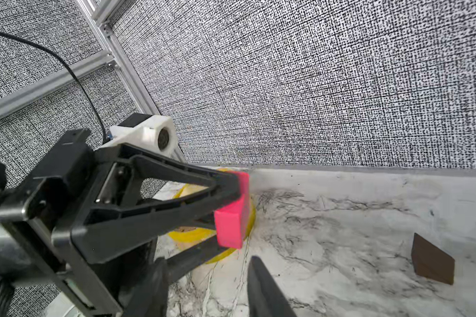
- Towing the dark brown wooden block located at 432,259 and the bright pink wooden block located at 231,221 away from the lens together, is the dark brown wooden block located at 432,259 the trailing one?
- No.
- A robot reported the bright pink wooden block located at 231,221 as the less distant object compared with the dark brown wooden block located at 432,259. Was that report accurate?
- Yes.
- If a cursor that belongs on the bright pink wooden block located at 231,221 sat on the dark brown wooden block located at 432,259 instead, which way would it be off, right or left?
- Right.
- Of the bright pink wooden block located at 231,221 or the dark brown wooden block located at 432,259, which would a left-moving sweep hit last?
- The bright pink wooden block.
